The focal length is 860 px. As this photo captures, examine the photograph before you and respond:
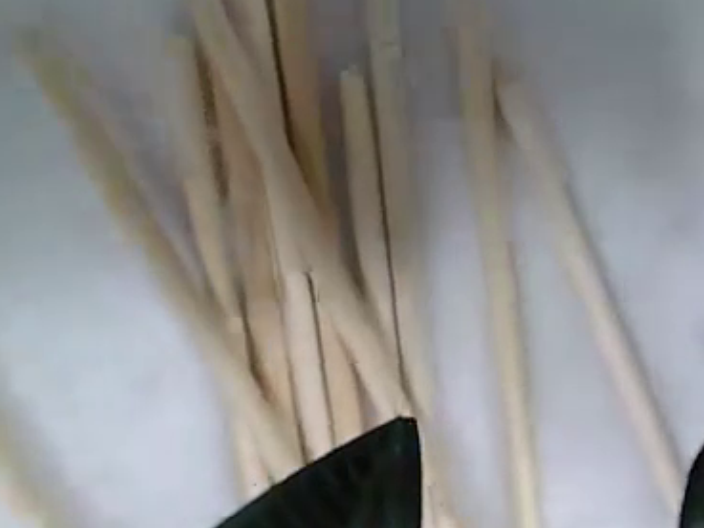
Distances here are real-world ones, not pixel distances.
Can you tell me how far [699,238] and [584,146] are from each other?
0.030m

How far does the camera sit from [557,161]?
0.158 m

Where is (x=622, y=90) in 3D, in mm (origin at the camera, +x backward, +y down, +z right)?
(-156, -32, 50)

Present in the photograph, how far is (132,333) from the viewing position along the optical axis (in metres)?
0.157

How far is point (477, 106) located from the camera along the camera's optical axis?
0.155 metres

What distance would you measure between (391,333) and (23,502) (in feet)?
0.236

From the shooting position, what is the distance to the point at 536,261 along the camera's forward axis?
161 mm

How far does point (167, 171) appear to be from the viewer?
153 mm

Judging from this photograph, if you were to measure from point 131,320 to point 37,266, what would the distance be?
0.057 ft

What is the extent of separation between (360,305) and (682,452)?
75 mm

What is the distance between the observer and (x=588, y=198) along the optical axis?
0.523ft

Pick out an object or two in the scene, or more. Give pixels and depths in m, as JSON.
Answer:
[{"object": "loose chopsticks", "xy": [305, 284], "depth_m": 0.159}]

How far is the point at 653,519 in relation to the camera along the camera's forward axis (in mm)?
173

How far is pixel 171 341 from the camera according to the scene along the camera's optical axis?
0.158 m

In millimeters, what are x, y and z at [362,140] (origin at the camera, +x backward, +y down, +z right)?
(-155, -22, 2)
